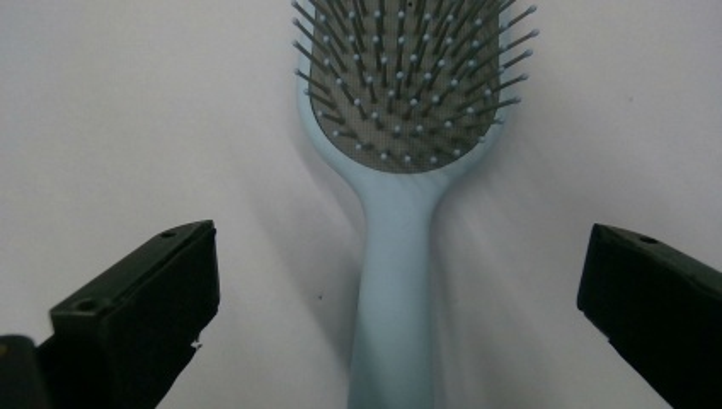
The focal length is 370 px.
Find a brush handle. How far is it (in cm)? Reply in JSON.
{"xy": [392, 379], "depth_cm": 9.0}
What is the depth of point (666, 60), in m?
0.13
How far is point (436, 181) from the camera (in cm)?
11.9
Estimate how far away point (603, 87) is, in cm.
13.5
